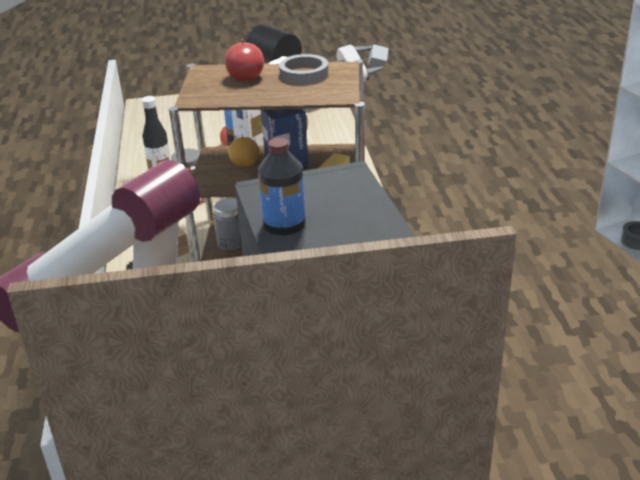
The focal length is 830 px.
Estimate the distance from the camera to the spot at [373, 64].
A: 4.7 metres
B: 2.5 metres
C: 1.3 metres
B
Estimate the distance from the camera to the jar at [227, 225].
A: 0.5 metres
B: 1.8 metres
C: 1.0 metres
B
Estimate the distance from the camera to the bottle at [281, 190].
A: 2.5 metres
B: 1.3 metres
B
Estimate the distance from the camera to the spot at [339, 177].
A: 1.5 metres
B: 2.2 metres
A
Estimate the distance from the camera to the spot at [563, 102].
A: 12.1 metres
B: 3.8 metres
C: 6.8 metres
B
